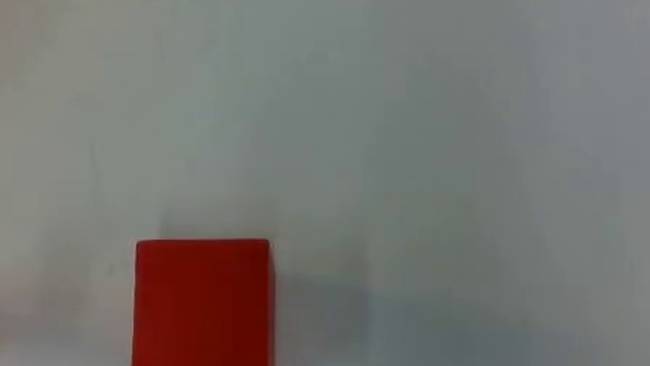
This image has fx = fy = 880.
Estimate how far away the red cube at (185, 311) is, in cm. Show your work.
Actual size ≈ 4.9 cm
Edge pixels: (134, 311), (274, 311)
Size in pixels = 274 - 134 = 140 px
Distance from the camera = focal length * actual size / size in pixels = 880 * 4.9 / 140 = 30.8 cm
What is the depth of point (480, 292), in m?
0.352
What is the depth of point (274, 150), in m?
0.370
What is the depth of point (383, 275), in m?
0.355
